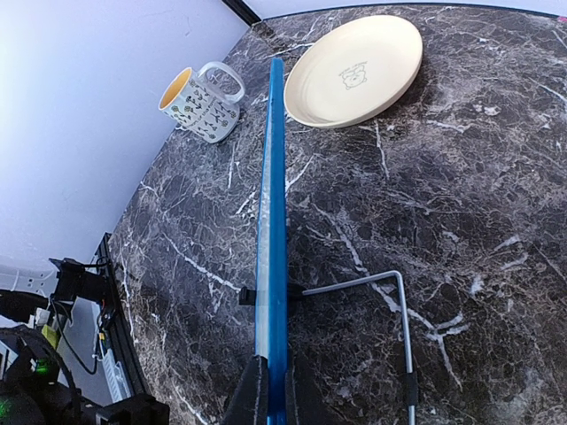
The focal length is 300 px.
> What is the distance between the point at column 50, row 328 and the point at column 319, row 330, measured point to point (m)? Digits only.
0.997
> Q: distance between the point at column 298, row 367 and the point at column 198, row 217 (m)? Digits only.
0.410
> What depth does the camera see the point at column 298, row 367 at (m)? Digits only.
0.081
